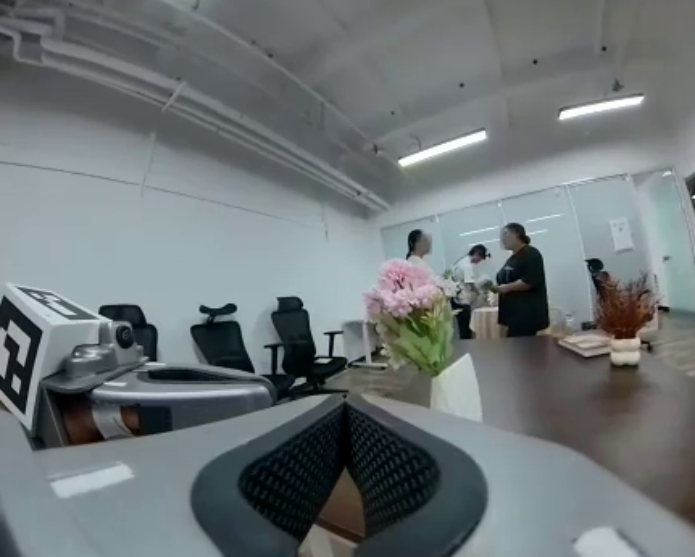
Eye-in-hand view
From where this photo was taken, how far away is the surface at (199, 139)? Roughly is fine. approx. 208 cm
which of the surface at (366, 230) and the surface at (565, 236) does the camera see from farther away the surface at (366, 230)
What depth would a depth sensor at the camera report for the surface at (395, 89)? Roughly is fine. approx. 274 cm
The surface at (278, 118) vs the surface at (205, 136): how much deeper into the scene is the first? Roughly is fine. approx. 75 cm
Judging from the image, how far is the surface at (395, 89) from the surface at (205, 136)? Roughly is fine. approx. 247 cm
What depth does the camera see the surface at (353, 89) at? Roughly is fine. approx. 271 cm
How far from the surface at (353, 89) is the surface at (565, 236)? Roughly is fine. approx. 360 cm
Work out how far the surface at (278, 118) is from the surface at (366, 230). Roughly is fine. approx. 248 cm
